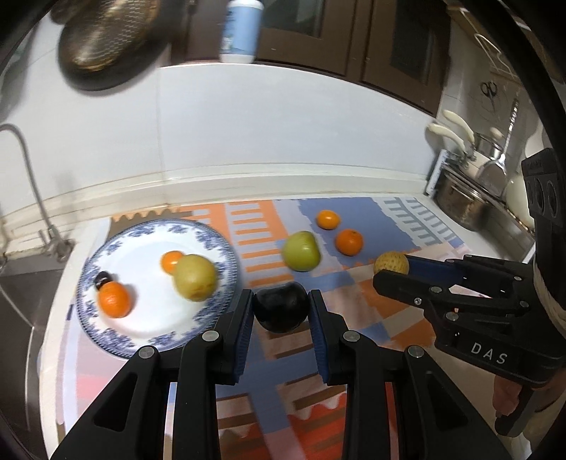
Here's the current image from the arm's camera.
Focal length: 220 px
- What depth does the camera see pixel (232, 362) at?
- 0.067 m.
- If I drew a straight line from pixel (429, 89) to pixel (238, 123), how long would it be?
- 0.597 m.
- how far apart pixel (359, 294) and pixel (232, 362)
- 0.222 m.
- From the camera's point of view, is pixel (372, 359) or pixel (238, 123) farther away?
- Pixel (238, 123).
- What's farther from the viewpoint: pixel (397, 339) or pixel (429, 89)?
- Pixel (429, 89).
